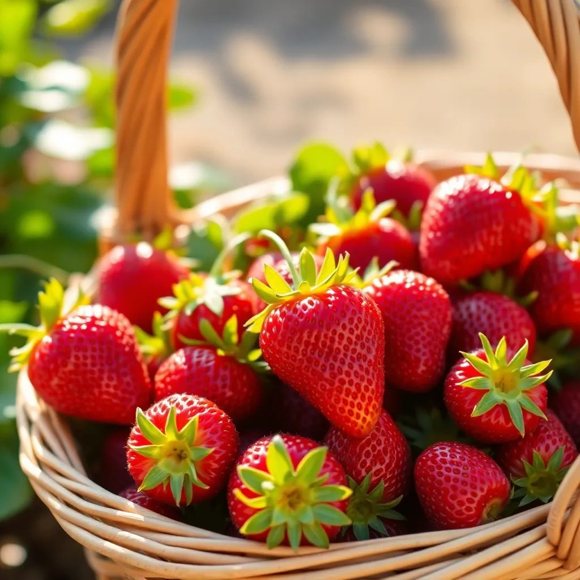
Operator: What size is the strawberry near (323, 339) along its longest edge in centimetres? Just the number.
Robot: 5.9
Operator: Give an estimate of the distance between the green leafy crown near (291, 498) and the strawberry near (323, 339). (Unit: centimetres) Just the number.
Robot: 4.5
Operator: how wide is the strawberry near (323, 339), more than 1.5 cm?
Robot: yes
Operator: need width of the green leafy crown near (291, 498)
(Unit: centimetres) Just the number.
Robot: 3.1
